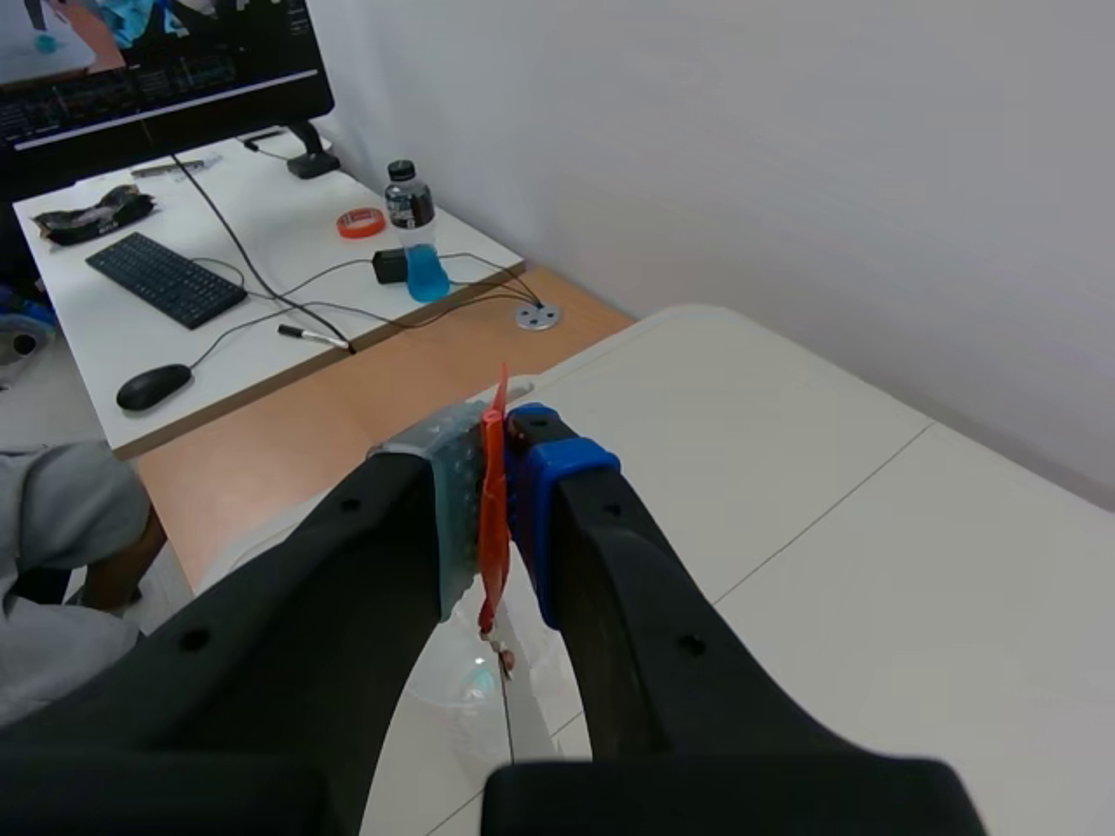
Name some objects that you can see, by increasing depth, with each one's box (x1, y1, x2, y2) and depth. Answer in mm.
black computer mouse: [117, 364, 193, 411]; 981 mm
plastic bottle: [385, 160, 449, 303]; 1020 mm
computer monitor: [0, 0, 333, 200]; 1128 mm
black power adapter: [373, 249, 408, 284]; 1165 mm
black keyboard: [87, 233, 247, 329]; 1197 mm

